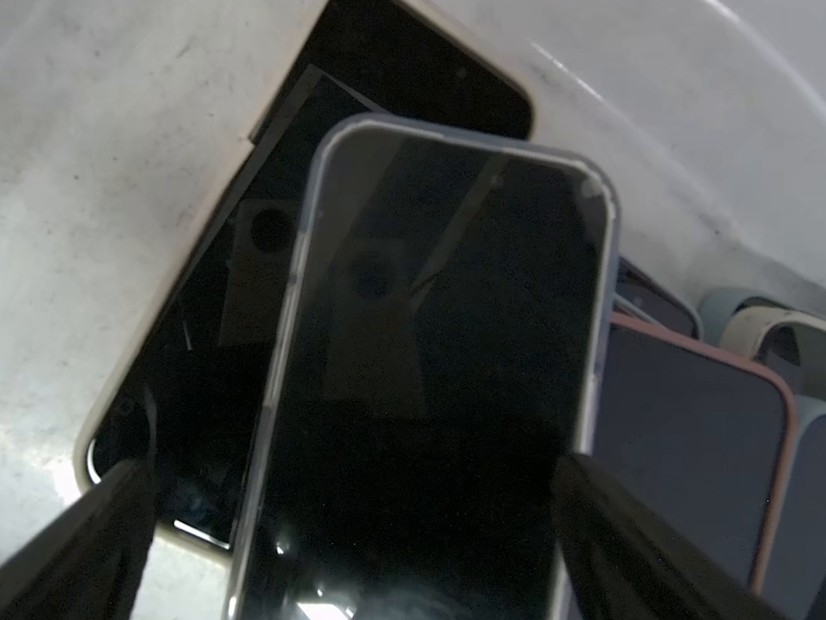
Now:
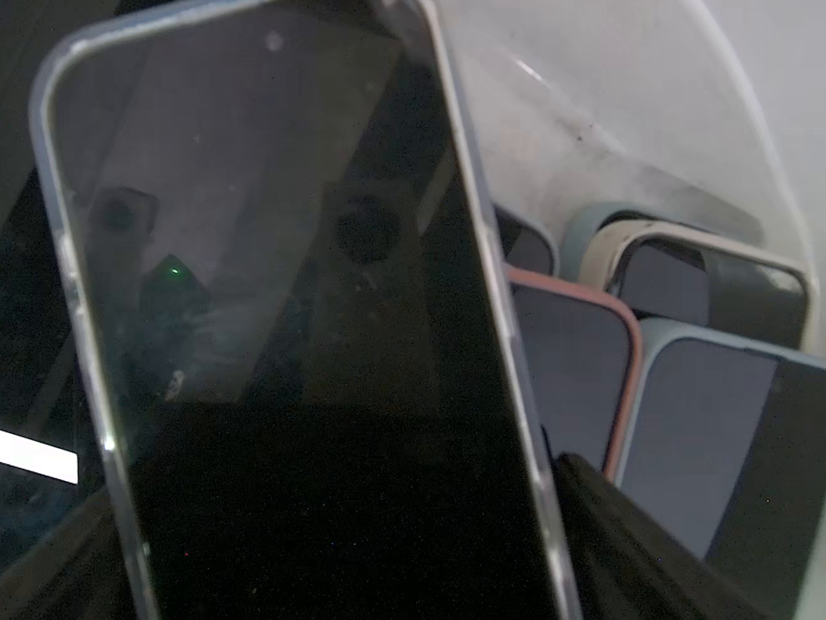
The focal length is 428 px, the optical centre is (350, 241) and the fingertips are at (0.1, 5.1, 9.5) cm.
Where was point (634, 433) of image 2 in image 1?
[787, 490]
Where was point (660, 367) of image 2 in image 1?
[809, 436]
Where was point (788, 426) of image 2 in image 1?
out of view
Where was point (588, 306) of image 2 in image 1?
[751, 377]
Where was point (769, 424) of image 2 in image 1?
out of view
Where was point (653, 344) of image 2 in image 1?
[805, 417]
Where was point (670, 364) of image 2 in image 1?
[817, 435]
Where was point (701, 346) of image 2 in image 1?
out of view
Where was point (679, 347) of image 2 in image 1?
[825, 421]
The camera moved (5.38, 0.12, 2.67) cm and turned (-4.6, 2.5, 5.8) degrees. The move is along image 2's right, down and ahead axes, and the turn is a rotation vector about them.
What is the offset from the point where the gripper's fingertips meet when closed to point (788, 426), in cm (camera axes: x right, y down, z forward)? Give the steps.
In image 1: out of view, so can't triangulate
Estimated depth ≈ 12.8 cm
Right of the camera ≈ 13.2 cm
Down from the camera ≈ 5.2 cm
From the fingertips = (right, down, depth) - fingertips = (13.2, 5.2, 12.8) - (0.1, 5.1, 9.5) = (13.1, 0.1, 3.3) cm
Between the fingers? no
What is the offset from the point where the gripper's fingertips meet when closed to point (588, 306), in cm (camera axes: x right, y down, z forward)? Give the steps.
In image 1: (751, 377)
Lens distortion: small
With the camera's turn undone = (751, 377) rotated by (4.6, -2.5, -5.8) degrees = (720, 298)
Parallax in x = 720 - 588 = 132 px
Pixels from centre = 720 - 350 = 370 px
Depth = (focal length * move right - pixels from centre * move ahead) / parallax = (428 * 5.38 - 370 * 2.67) / 132 = (2302.64 - 987.9) / 132 = 1314.74 / 132 = 10.0 cm
Right of the camera = (x - centre x) * depth / focal length = (588 - 350) * 10.0 / 428 = 5.6 cm
Down from the camera = (y - centre y) * depth / focal length = (306 - 241) * 10.0 / 428 = 1.5 cm
From the fingertips = (right, down, depth) - fingertips = (5.6, 1.5, 10.0) - (0.1, 5.1, 9.5) = (5.5, -3.6, 0.5) cm
Between the fingers? no
